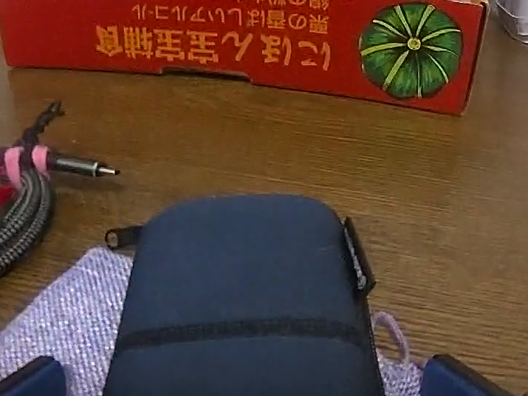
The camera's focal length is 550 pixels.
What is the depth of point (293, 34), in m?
0.30
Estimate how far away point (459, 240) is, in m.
0.21
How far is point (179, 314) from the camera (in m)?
0.14
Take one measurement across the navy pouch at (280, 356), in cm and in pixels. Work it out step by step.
Actual span: about 6.3 cm
Endpoints: (111, 360), (375, 354)
Span in pixels = sqrt((375 - 111)^2 + (360 - 354)^2) = 264 px
